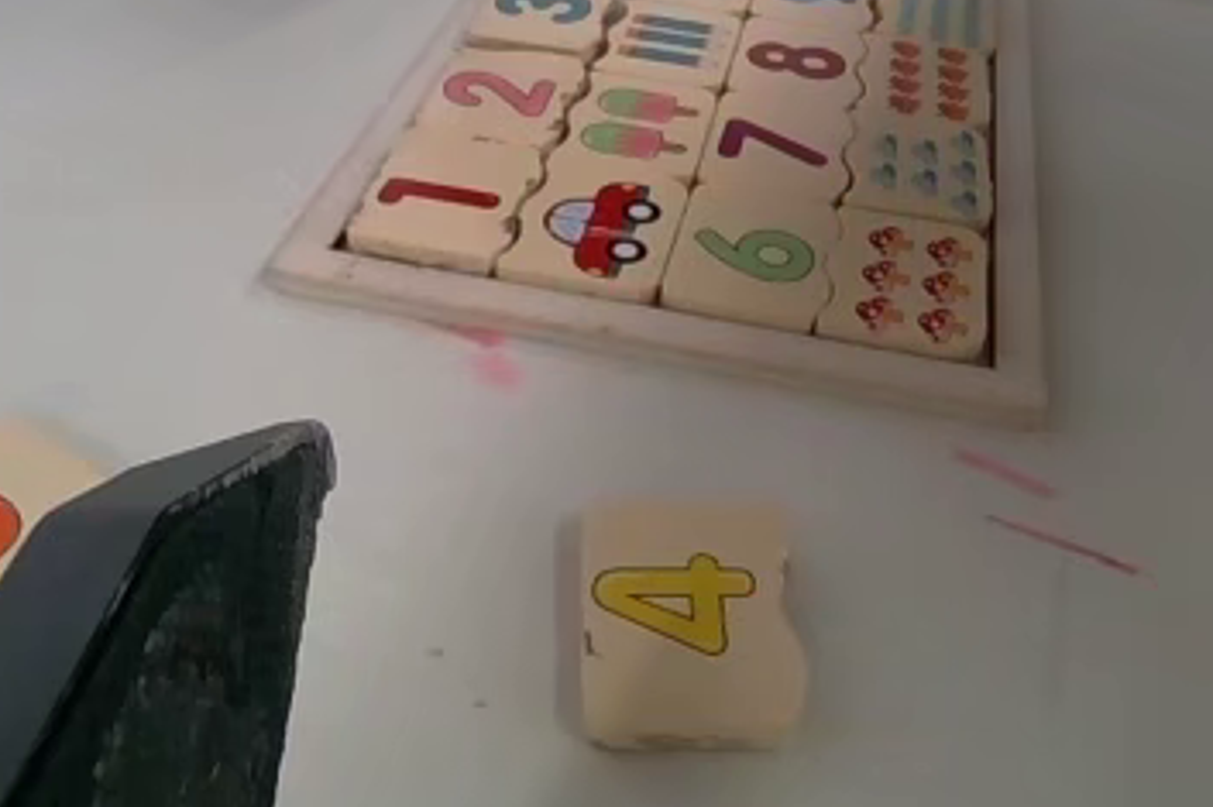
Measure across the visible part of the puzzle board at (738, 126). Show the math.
Actual size ≈ 12.6 cm
Opposite edges: (415, 67), (1033, 181)
Size in the image = √((1033 - 415)² + (181 - 67)²) = 628 px
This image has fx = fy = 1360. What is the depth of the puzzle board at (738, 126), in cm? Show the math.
Depth = focal length · actual size / size in the image = 1360 · 12.6 / 628 = 27.3 cm
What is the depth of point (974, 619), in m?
0.18
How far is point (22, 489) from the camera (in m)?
0.18
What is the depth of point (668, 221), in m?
0.24
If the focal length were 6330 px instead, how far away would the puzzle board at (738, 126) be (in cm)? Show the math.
Depth = focal length · actual size / size in the image = 6330 · 12.6 / 628 = 127.0 cm
